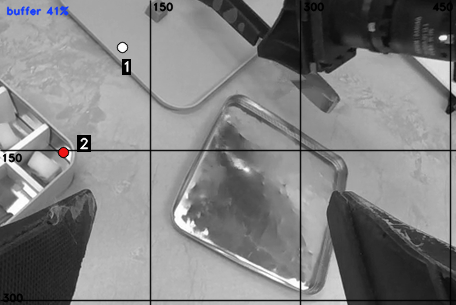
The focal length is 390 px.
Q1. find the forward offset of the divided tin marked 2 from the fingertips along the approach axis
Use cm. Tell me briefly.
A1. Estimated 14.7 cm.

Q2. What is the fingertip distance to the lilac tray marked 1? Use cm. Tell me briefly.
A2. 36.3 cm in a straight line.

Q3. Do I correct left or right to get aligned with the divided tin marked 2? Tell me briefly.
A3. Left, judging by the image.

